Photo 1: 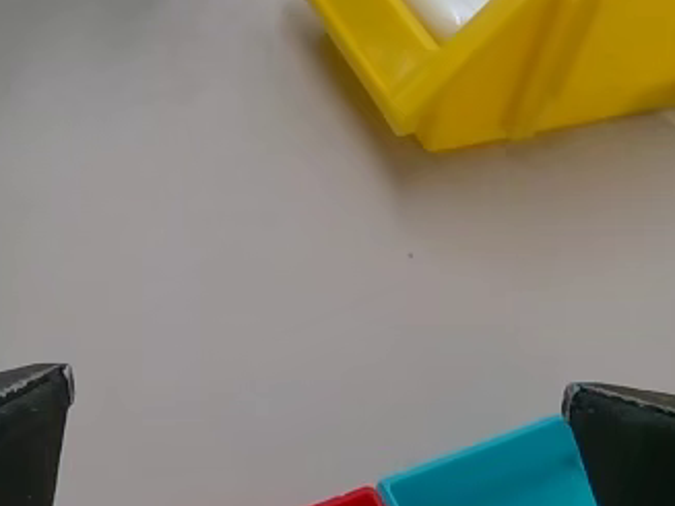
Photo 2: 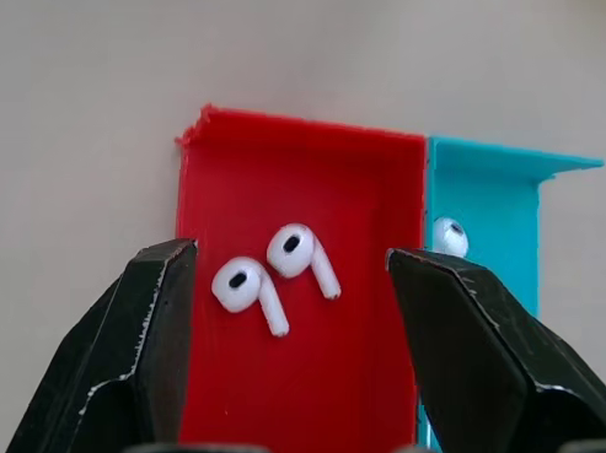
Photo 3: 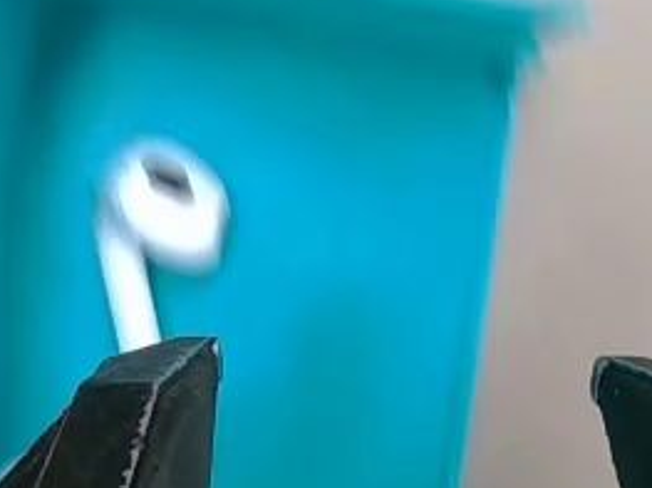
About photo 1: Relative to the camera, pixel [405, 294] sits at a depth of 27 centimeters.
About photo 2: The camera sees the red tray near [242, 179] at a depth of 17 centimeters.
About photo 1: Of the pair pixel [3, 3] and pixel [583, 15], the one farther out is pixel [3, 3].
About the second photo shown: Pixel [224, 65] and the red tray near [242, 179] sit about 4 centimeters from each other.
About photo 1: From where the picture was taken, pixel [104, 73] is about 33 centimeters away.
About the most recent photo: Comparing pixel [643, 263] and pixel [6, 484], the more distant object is pixel [643, 263].
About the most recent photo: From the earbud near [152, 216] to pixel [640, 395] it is 7 centimeters.
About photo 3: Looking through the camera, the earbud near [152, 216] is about 13 centimeters away.
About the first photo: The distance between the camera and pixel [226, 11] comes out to 37 centimeters.
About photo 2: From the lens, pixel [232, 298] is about 16 centimeters away.
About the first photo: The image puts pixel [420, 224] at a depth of 30 centimeters.
